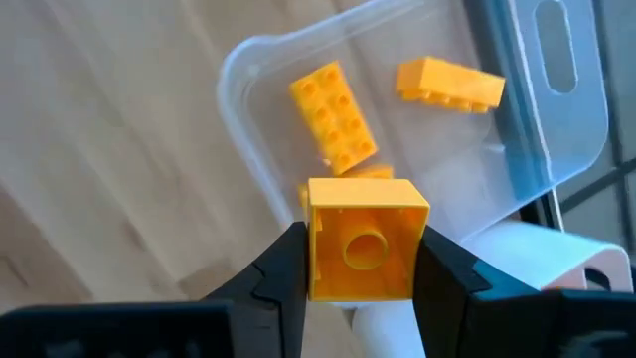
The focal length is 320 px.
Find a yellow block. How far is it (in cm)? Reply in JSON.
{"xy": [438, 83], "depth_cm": 20.4}
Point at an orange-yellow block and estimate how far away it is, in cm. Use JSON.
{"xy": [368, 212], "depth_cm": 9.1}
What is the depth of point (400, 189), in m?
0.10
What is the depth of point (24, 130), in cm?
17.8
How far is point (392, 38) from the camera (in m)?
0.23
